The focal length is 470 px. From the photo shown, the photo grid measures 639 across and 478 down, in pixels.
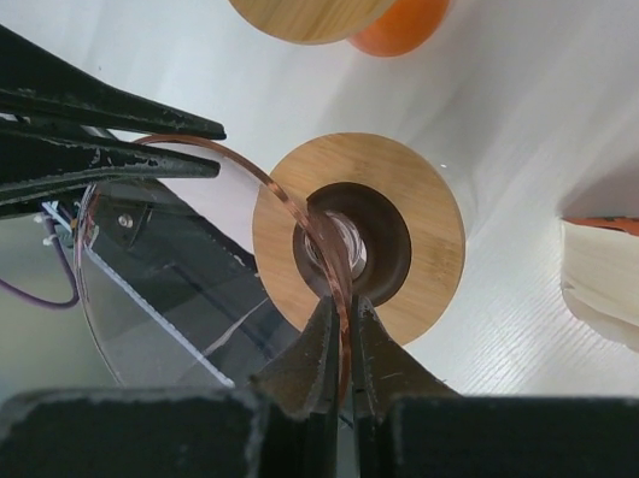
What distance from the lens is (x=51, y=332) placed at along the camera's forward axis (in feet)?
2.029

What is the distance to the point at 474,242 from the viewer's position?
36.3 cm

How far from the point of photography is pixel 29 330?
63.9 cm

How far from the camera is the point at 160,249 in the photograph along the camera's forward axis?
180 millimetres

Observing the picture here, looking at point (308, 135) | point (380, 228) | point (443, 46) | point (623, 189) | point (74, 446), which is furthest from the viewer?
point (308, 135)

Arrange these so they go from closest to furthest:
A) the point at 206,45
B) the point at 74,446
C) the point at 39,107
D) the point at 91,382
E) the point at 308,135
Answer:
the point at 74,446 → the point at 39,107 → the point at 308,135 → the point at 206,45 → the point at 91,382

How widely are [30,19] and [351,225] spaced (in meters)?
0.490

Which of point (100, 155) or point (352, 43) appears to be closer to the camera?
point (100, 155)

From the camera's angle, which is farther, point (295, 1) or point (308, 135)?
point (308, 135)

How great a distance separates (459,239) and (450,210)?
0.049 feet

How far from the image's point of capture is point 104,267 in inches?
6.84

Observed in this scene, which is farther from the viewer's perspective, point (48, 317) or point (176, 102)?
point (48, 317)

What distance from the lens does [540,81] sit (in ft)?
1.057

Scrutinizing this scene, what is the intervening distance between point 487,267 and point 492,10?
188 mm

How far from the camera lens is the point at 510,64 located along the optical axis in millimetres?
328

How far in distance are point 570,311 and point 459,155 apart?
0.453ft

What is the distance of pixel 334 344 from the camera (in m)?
0.101

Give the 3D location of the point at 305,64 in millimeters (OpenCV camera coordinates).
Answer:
(-11, -145, 397)

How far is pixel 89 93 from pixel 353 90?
0.962 feet

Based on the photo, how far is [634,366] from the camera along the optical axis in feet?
1.074

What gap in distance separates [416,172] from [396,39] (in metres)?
0.151

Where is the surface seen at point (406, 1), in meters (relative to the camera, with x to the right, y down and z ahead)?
(0.055, -0.150, 0.298)

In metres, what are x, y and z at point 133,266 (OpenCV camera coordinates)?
(-0.068, 0.010, 0.177)
